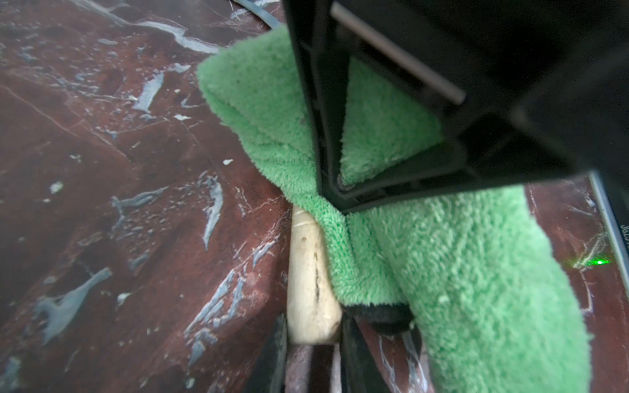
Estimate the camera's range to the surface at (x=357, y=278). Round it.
~9 centimetres.

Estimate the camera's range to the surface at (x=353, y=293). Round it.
~9 centimetres.

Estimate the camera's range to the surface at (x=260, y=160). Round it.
~10 centimetres.

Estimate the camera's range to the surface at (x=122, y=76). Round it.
~14 centimetres.

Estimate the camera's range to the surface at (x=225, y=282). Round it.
~10 centimetres.

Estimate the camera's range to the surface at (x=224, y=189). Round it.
~12 centimetres.

